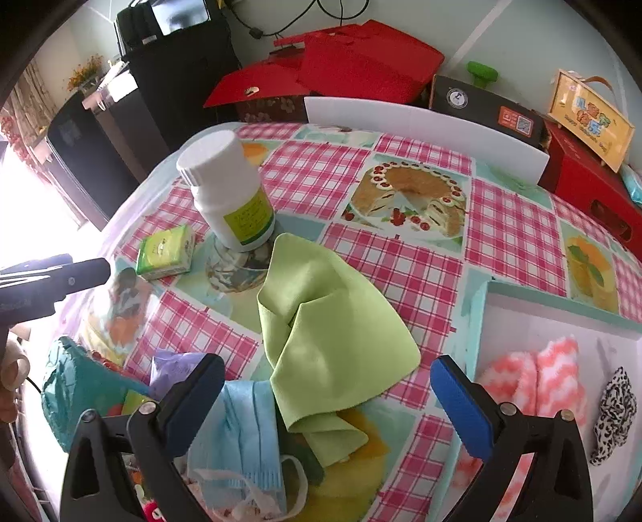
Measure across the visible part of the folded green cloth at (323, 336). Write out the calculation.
True span ≈ 9.3 cm
Opposite edges: (271, 386), (376, 287)
Span in the image = sqrt((376 - 271)^2 + (386 - 287)^2) = 144 px
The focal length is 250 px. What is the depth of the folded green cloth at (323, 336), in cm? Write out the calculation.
Distance = focal length * true span / span in the image = 250 * 9.3 / 144 = 16.1 cm
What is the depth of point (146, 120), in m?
0.480
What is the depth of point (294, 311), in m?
0.168
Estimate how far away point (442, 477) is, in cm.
10.3
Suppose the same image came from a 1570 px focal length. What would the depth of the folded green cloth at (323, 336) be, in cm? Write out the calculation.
Distance = focal length * true span / span in the image = 1570 * 9.3 / 144 = 101.4 cm
